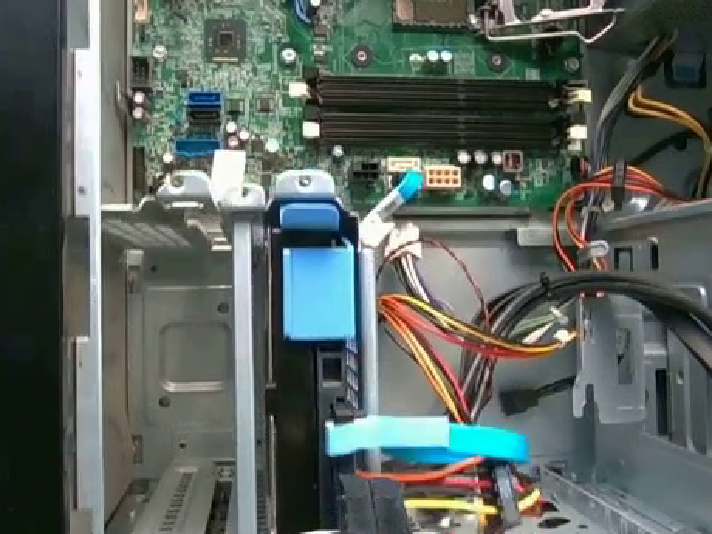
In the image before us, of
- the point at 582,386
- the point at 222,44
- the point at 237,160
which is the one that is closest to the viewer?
the point at 237,160

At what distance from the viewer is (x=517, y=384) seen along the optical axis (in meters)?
0.346

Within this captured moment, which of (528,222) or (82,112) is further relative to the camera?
(528,222)

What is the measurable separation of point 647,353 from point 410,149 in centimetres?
17.6

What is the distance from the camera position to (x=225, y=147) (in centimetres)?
31.1

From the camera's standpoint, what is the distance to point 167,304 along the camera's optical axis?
318 mm

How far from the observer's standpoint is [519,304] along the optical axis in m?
0.296

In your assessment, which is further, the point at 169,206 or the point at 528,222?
the point at 528,222

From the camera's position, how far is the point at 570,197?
0.323 metres

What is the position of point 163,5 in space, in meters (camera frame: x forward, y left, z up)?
(0.310, 0.099, 0.135)

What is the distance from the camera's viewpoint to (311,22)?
32.2 centimetres

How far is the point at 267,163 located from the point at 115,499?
173mm

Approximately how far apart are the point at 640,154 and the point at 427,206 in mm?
131

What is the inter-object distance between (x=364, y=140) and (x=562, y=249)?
118mm

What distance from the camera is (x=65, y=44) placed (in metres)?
0.156

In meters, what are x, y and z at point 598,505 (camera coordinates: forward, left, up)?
(0.278, -0.109, -0.107)

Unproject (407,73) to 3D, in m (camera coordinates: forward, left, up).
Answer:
(0.329, -0.028, 0.104)

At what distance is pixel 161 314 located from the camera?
12.49 inches

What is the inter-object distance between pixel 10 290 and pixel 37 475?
1.82 inches

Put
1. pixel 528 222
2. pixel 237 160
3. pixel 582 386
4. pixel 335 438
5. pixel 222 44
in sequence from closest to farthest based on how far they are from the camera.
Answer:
1. pixel 335 438
2. pixel 237 160
3. pixel 582 386
4. pixel 222 44
5. pixel 528 222

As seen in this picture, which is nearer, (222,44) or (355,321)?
(355,321)

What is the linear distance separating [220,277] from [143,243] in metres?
0.051

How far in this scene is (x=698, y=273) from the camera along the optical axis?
26.0 centimetres
